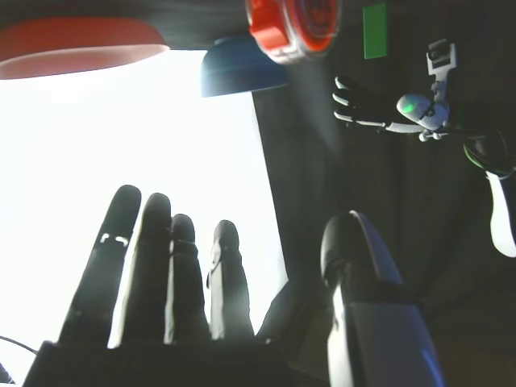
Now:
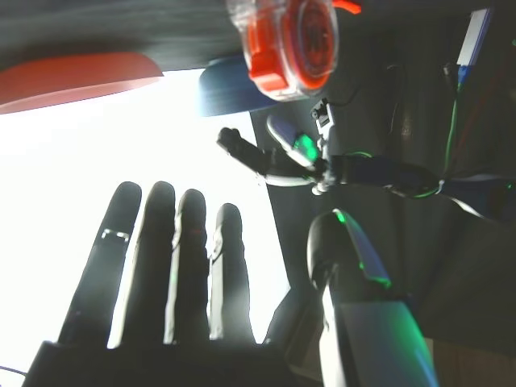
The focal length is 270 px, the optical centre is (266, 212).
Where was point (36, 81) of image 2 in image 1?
[35, 38]
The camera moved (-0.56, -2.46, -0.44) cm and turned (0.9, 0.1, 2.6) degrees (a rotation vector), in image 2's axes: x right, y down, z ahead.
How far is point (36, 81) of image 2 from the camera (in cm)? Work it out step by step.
Same point in image 1: (35, 38)
Lens distortion: too large to triangulate
Depth ≈ 24.5 cm
